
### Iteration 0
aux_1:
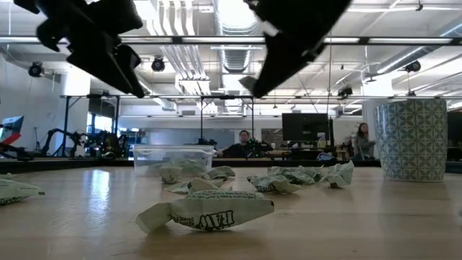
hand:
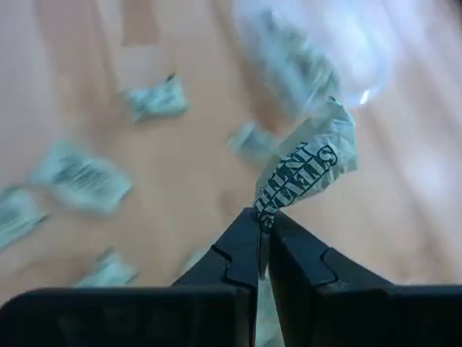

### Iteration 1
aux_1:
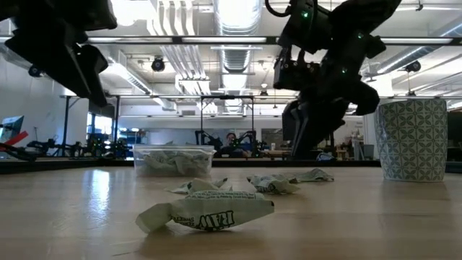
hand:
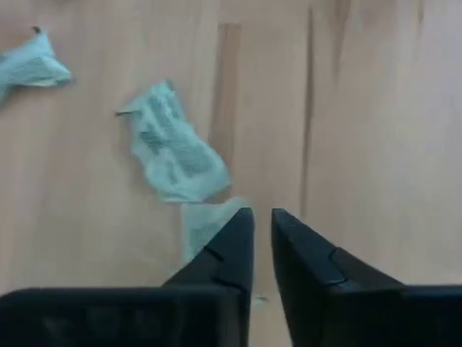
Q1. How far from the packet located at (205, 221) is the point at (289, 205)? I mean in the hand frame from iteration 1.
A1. Somewhere around 3.7 cm.

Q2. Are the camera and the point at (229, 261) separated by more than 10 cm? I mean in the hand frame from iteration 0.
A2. no

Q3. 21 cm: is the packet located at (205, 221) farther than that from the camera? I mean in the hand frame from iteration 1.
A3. no

